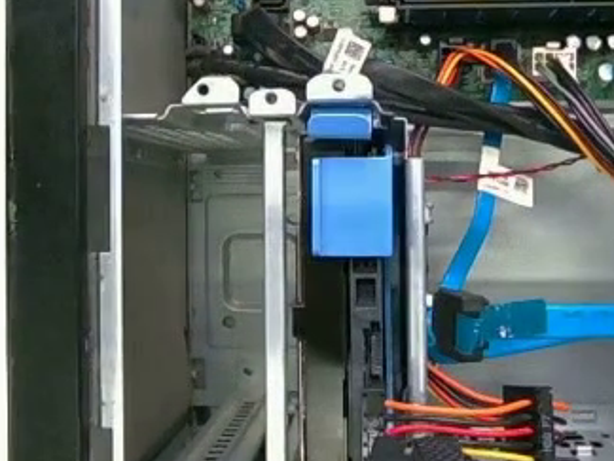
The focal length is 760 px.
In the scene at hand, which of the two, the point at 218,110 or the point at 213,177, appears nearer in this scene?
the point at 218,110

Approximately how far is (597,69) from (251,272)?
0.604ft

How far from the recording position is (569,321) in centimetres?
22.3

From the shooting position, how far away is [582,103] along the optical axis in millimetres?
280

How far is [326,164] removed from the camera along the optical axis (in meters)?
0.199

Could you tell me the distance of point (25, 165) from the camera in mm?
190

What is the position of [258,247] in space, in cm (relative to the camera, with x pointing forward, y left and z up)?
(36.0, 2.2, -0.8)

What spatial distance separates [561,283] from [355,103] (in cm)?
19.4

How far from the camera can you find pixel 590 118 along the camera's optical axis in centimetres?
27.7

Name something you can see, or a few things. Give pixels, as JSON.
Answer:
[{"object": "blue flat data wire", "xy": [539, 329]}]

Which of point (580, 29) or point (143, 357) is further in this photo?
point (580, 29)

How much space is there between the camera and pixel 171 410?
321mm

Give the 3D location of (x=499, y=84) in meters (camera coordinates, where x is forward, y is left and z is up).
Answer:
(0.295, -0.077, 0.059)

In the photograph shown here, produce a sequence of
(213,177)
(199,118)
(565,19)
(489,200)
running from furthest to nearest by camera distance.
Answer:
(213,177) → (565,19) → (489,200) → (199,118)

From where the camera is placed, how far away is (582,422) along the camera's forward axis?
34.6 cm

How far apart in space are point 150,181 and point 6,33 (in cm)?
11.5

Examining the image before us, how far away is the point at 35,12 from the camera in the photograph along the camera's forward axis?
0.188 meters

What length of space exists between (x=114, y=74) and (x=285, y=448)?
0.109 metres
